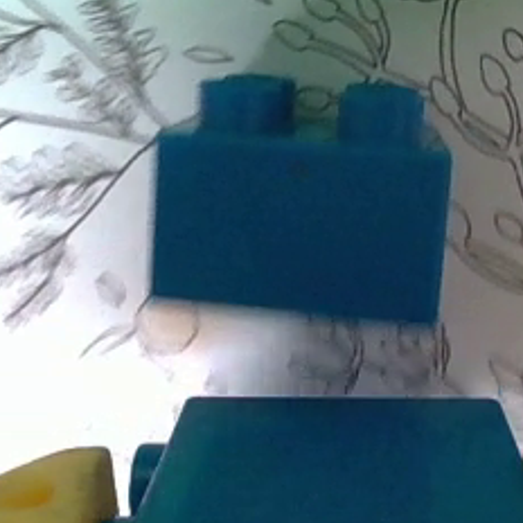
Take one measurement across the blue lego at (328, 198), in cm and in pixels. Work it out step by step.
True size ≈ 3.0 cm
Endpoints: (157, 186), (447, 207)
Size in the image = √((447 − 157)² + (207 − 186)²) = 291 px
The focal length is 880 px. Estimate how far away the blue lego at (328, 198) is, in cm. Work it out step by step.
Distance = focal length × true size / size in the image = 880 × 3.0 / 291 = 9.1 cm
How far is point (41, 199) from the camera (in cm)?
12.7
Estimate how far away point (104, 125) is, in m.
0.125
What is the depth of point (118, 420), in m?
0.131
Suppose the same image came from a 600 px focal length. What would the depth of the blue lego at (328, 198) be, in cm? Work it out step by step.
Distance = focal length × true size / size in the image = 600 × 3.0 / 291 = 6.2 cm
